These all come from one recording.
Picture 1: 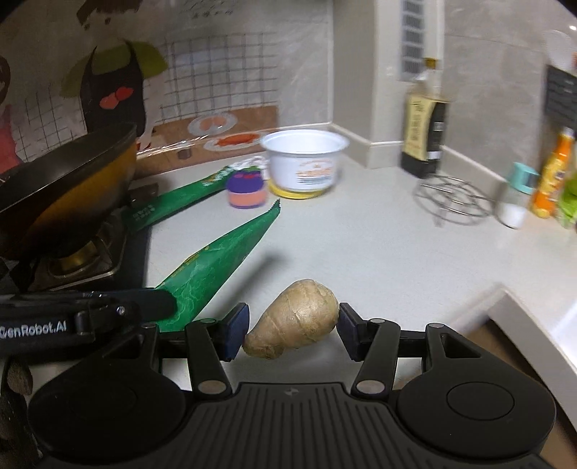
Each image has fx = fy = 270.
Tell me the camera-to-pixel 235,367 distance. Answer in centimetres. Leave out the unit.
23.3
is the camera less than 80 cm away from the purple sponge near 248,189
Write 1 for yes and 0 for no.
1
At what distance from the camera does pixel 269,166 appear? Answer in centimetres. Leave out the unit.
45.0
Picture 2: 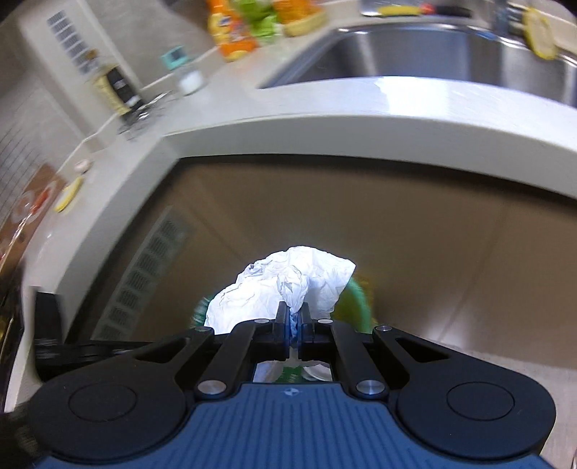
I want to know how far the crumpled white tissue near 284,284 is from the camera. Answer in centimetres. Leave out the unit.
12.6
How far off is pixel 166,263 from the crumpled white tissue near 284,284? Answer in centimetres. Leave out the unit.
42.8
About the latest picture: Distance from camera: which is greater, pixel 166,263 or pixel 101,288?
pixel 166,263
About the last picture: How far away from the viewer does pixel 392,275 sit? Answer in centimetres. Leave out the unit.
47.1
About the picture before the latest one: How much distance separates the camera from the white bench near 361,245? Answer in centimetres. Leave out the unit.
36.5
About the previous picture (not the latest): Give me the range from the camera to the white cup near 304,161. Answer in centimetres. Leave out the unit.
39.9
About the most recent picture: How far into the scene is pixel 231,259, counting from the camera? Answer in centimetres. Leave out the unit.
62.3
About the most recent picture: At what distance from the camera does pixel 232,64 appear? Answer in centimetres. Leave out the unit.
55.0
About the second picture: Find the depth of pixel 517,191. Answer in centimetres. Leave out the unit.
21.4
